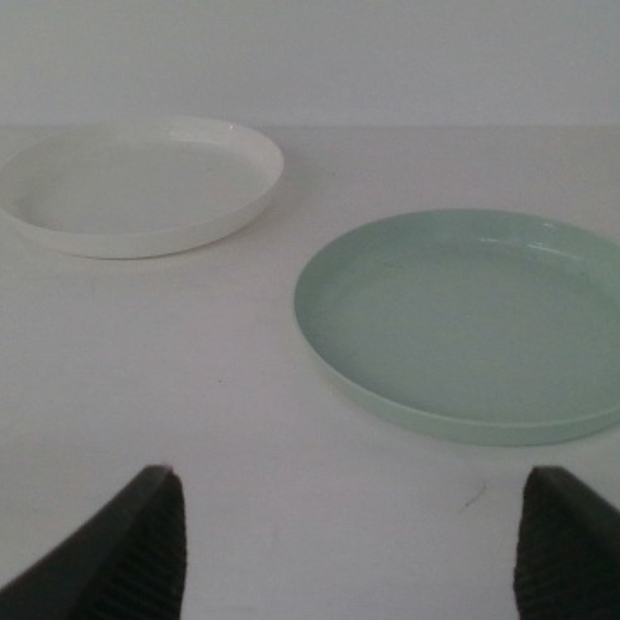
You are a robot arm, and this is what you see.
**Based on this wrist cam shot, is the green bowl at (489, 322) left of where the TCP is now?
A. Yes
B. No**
B. No

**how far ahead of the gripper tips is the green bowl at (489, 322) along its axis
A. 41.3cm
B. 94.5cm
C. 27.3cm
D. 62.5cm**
C. 27.3cm

